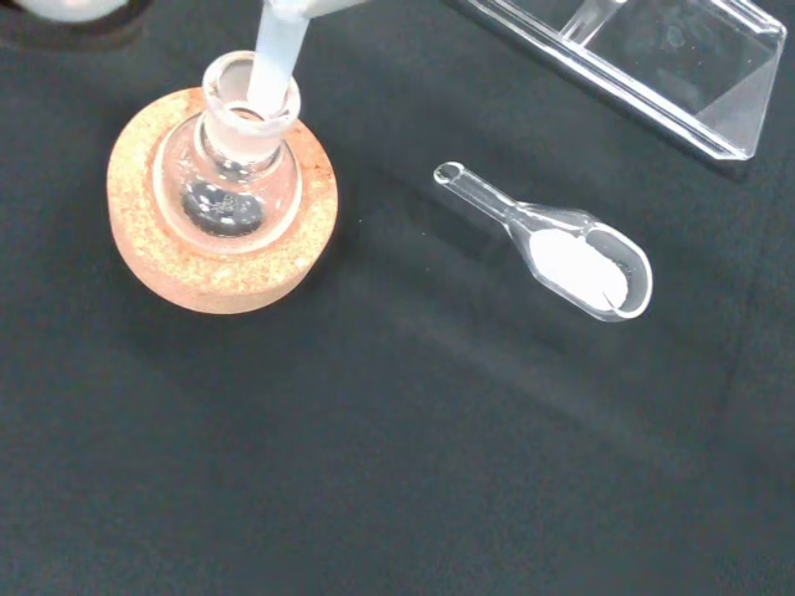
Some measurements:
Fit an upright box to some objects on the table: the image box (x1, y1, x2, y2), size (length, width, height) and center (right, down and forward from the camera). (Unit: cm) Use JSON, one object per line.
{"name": "glass weighing scoop", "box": [434, 161, 653, 322], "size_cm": [10.5, 3.2, 2.3], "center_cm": [6.2, -2.3, 32.6]}

